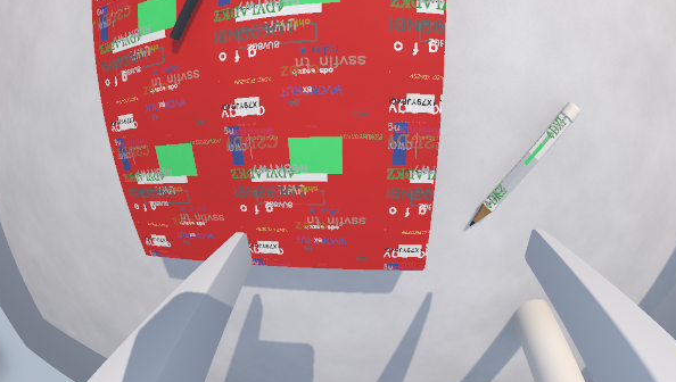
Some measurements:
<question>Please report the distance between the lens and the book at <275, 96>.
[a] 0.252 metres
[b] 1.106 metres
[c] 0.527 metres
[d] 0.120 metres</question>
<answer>d</answer>
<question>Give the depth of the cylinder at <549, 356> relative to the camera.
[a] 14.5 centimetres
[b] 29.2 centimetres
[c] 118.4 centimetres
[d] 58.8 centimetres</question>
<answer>a</answer>
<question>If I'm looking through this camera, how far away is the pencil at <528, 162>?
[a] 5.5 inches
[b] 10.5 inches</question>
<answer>a</answer>
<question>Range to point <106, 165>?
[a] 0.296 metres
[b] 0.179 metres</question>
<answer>b</answer>
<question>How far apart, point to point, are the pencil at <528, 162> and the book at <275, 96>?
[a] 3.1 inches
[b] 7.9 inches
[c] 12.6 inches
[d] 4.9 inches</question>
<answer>d</answer>
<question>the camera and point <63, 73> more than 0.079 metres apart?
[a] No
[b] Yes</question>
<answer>b</answer>
